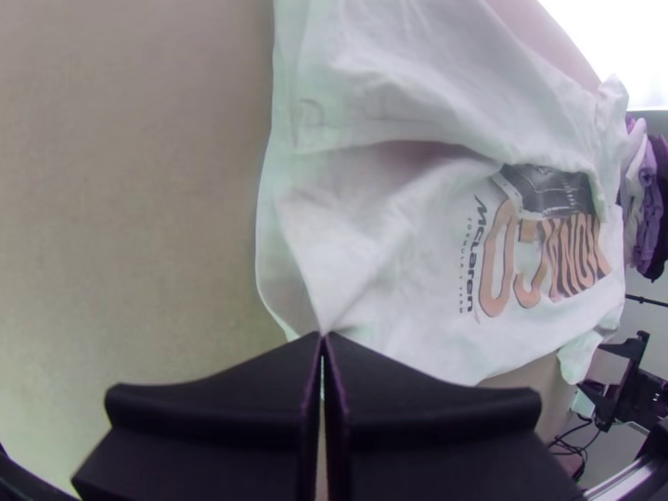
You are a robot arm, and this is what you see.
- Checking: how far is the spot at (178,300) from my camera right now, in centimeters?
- 14.1cm
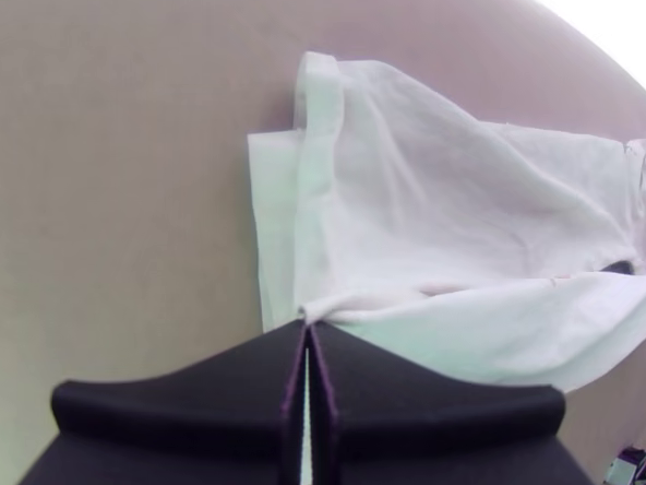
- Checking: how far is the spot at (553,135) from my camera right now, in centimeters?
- 28.3cm
